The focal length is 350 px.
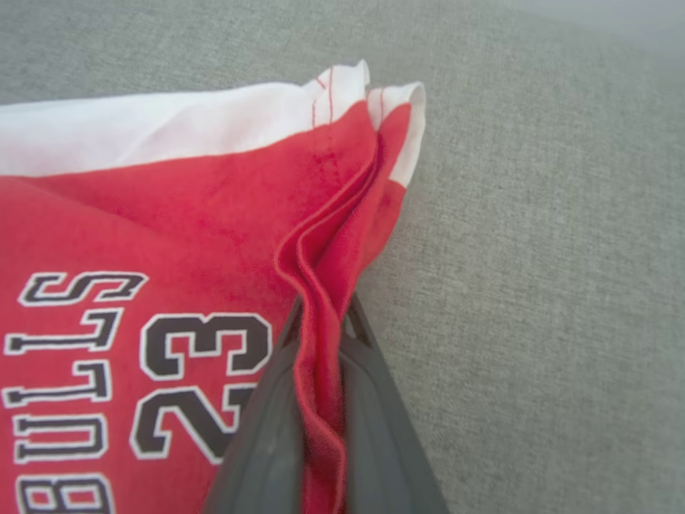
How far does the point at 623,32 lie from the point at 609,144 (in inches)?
2.10

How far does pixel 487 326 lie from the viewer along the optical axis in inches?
3.88

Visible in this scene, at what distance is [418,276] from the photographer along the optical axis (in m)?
0.102

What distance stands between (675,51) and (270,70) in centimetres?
15.0

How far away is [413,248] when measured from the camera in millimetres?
105

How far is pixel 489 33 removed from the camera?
0.131 metres

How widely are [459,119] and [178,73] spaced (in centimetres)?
9.7

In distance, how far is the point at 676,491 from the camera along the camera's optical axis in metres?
0.087

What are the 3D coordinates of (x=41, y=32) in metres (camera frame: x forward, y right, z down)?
(0.130, -0.113, -0.084)

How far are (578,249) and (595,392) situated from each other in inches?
1.63

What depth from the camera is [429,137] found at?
0.116 metres

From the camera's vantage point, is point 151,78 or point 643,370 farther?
point 151,78

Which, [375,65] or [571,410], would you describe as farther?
[375,65]

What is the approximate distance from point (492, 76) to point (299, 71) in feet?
0.219

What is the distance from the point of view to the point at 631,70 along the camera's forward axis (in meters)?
0.127

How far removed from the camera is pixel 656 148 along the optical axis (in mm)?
116

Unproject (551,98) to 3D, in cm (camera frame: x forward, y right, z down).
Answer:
(12.2, 7.1, -5.4)

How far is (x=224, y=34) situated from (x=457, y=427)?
15.1cm

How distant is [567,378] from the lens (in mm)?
95

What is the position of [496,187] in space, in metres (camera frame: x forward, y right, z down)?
(0.111, 0.048, -0.022)
